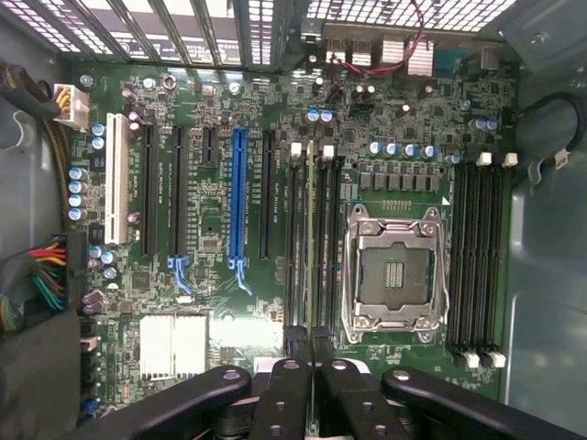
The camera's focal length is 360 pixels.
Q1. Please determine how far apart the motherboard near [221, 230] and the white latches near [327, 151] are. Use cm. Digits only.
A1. 9.3

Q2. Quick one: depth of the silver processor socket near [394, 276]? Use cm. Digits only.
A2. 26.9

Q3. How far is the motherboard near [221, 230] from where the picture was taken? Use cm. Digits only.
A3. 25.9

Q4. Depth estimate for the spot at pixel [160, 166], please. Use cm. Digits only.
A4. 25.3

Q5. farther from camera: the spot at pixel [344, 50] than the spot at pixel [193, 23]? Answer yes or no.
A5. yes

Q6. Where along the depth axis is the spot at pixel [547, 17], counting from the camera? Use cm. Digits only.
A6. 19.2

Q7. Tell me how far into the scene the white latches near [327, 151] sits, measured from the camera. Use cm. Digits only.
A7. 24.4

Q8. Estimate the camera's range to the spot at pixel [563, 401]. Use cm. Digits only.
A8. 22.8

